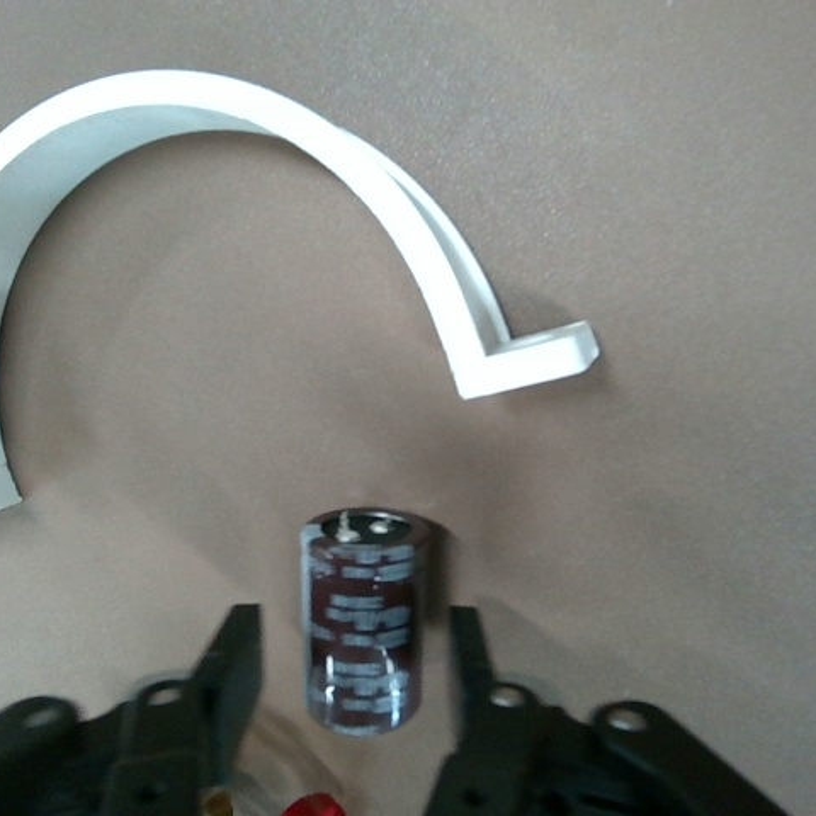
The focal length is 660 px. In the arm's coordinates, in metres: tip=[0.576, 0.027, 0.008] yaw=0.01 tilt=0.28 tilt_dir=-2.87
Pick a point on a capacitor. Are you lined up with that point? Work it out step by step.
Capacitor: pixel (368, 621)
Where the gripper would land: (351, 664)
Offset right in the image ≈ 0.009 m
Offset up in the image ≈ 0.019 m
Image right, in the arm's axes = (cos(yaw), sin(yaw)) = (cos(0.01), sin(0.01)) = (1.000, 0.010)
Image up, in the arm's axes = (-sin(yaw), cos(yaw)) = (-0.010, 1.000)
Move = offset right × image right + offset up × image up = 0.009 × (1.000, 0.010) + 0.019 × (-0.010, 1.000) = (0.009, 0.019) m
Goal = tip + move = (0.576, 0.027) + (0.009, 0.019) = (0.585, 0.046) m
Distance to move = √(0.009² + 0.019²) = 0.021 m
Lined up (within 0.02 m)? 0.021 ≥ 0.02, so no
